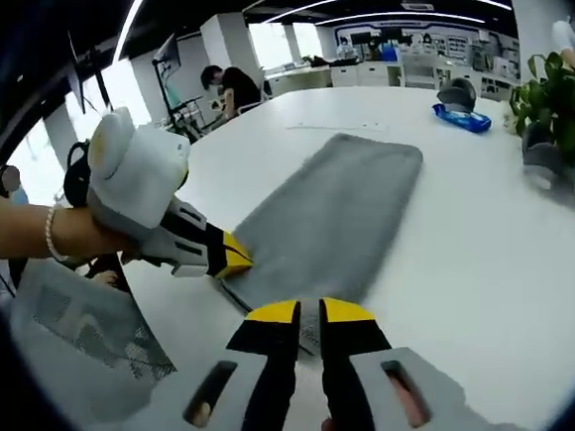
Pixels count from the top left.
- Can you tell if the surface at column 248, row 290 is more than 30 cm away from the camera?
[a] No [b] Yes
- [a]
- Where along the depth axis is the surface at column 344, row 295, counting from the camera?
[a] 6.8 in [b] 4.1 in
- [a]
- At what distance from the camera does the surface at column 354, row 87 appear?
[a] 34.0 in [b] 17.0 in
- [a]
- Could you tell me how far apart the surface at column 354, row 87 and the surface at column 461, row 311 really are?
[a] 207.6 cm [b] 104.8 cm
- [b]
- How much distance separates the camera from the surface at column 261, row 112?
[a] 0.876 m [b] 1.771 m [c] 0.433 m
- [a]
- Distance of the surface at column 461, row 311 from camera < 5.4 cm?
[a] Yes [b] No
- [b]
